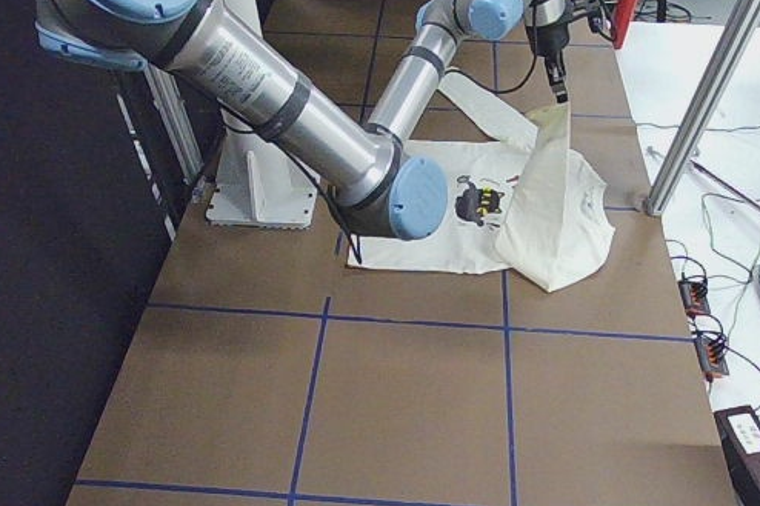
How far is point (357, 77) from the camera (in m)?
1.80
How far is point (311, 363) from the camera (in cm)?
118.4
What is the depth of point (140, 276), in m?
1.33
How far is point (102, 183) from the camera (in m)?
1.13
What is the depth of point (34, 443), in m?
0.99
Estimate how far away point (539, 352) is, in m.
1.20
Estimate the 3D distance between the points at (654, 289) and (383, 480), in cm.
76.1
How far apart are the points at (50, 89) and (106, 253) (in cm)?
33.3
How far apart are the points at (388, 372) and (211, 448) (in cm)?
37.2
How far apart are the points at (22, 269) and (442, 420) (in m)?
0.77
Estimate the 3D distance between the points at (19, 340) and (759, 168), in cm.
194.0
